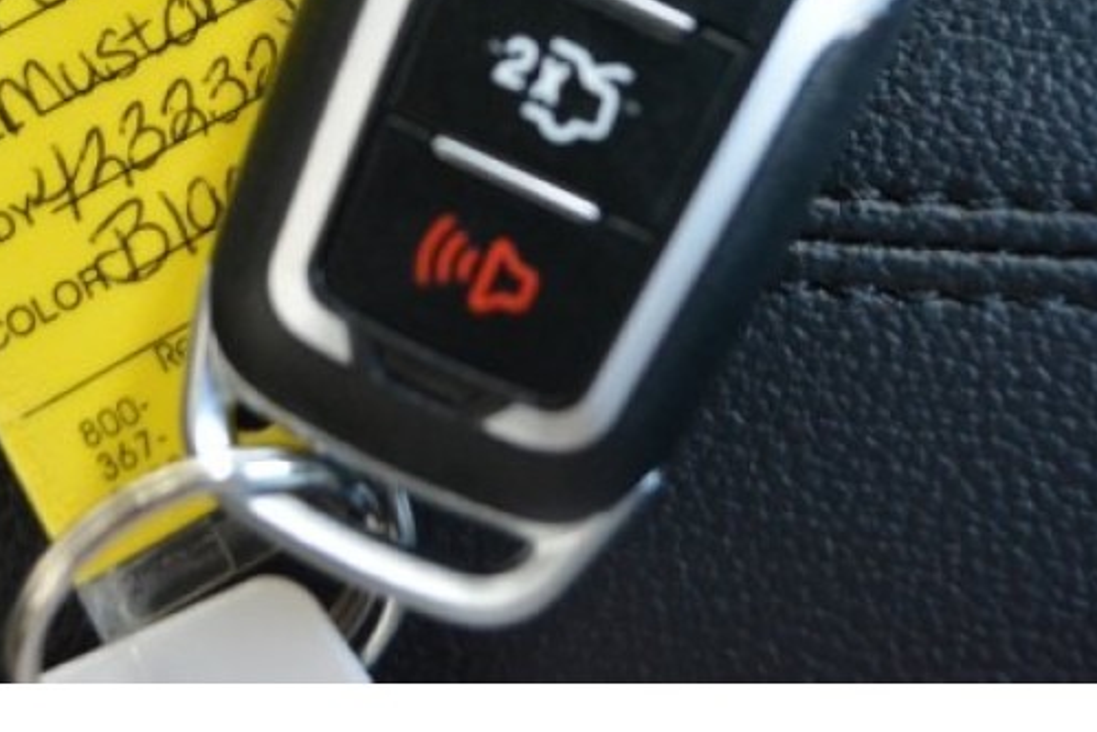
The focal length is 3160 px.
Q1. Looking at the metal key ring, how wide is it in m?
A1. 0.025 m.

